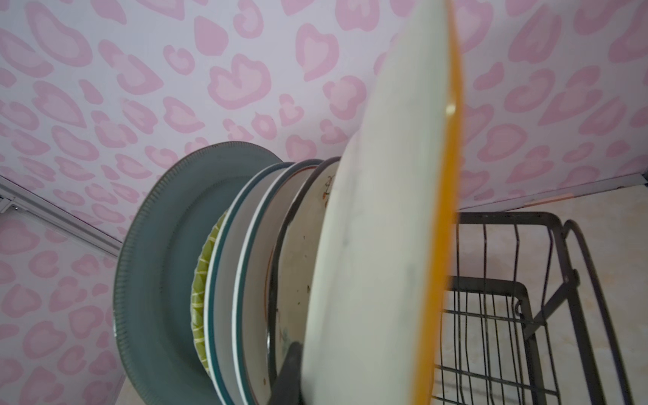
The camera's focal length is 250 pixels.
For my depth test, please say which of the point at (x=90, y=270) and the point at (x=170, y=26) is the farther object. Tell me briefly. The point at (x=90, y=270), by depth.
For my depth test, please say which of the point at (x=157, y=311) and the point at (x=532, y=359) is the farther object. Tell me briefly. The point at (x=532, y=359), by depth.
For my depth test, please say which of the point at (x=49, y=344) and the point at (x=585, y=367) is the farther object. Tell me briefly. The point at (x=49, y=344), by depth.
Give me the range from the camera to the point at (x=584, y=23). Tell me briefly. Somewhere near 30.3 cm.
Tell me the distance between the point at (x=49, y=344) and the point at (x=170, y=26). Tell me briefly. ~71.4 cm
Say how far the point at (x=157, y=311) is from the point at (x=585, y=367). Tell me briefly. Straight line: 28.3 cm.
